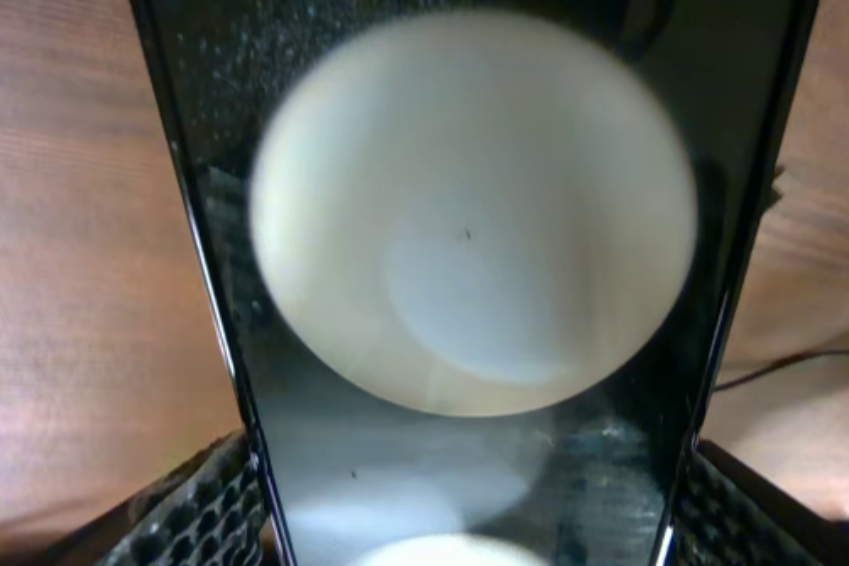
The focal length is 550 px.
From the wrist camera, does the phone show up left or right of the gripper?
right
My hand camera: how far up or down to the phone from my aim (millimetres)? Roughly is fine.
2 mm down
